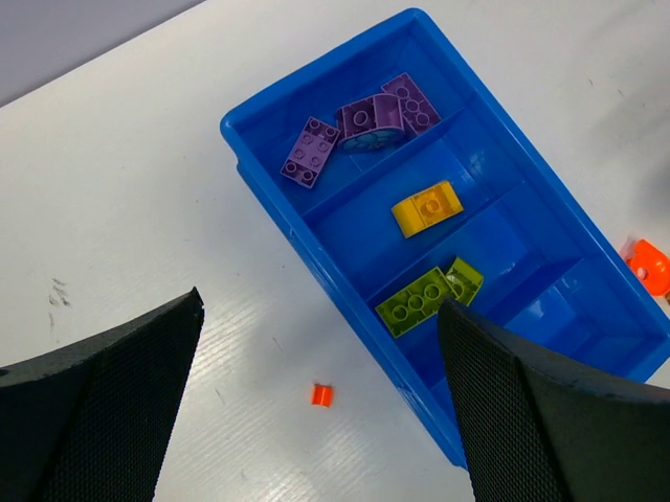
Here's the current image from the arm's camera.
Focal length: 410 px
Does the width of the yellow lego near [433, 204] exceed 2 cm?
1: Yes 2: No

1

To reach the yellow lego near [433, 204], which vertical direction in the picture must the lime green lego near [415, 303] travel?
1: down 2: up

2

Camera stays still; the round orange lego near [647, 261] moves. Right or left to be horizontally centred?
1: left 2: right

1

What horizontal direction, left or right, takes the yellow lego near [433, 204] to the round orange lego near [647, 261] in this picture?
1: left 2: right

2

